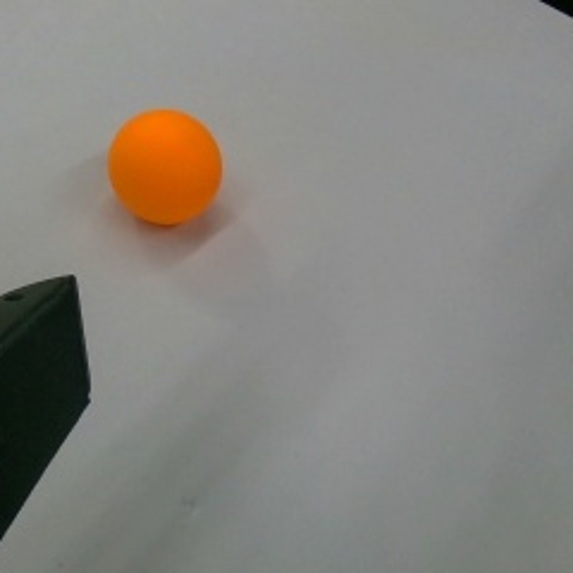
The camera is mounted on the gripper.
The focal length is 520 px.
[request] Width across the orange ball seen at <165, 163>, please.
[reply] around 0.039 meters
